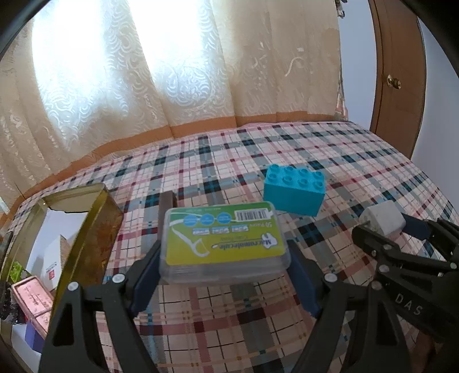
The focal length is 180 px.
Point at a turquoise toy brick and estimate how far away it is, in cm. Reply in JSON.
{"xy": [294, 189], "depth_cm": 16.1}
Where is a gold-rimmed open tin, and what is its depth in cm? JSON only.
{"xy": [86, 229], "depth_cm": 13.0}
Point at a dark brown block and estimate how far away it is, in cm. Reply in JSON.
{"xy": [167, 200], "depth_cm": 18.4}
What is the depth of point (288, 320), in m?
0.10
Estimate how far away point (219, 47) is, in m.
0.25
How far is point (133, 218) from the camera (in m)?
0.20
